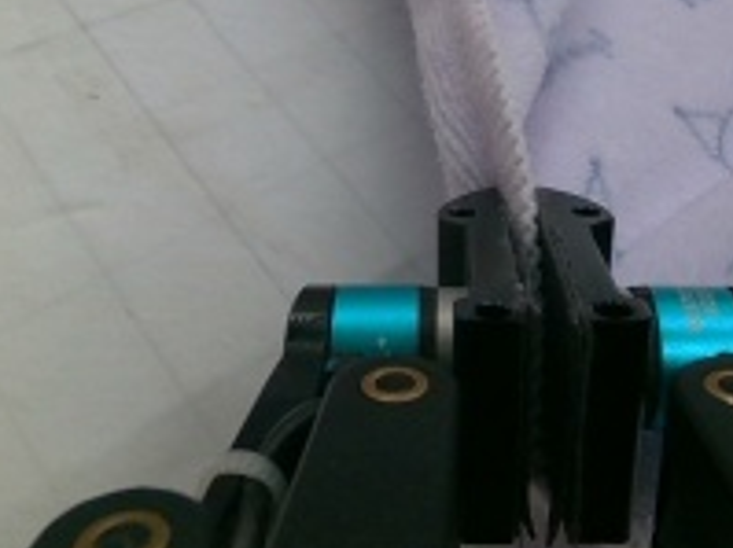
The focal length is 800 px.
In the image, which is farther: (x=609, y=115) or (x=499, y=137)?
(x=609, y=115)

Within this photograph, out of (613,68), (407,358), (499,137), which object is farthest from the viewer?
(613,68)

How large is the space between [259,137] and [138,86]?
0.077ft

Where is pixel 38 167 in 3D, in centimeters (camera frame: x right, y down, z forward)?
(-5.2, -1.7, 13.1)

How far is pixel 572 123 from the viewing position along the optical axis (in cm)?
13.7

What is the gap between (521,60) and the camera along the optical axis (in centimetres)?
13.8

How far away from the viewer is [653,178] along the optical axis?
0.133 m

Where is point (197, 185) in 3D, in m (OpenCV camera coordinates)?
(-0.027, -0.015, 0.133)

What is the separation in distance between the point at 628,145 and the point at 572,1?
1.66 inches

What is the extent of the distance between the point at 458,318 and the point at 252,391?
4.8 cm

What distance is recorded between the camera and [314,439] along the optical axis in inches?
2.58

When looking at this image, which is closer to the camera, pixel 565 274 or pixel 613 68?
pixel 565 274

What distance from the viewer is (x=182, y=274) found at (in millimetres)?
125

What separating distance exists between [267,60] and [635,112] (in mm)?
69

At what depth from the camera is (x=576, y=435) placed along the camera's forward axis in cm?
7.8

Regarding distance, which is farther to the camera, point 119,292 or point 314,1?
point 314,1

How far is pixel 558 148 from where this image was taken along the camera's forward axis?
0.132 m

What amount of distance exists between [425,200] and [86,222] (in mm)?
54

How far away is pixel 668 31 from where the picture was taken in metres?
0.161

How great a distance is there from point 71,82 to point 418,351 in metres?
0.090

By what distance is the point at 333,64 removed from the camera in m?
0.150

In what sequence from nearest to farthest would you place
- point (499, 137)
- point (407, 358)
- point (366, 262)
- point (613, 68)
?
point (407, 358) → point (499, 137) → point (366, 262) → point (613, 68)

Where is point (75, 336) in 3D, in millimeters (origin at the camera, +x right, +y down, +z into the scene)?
(-41, 9, 118)
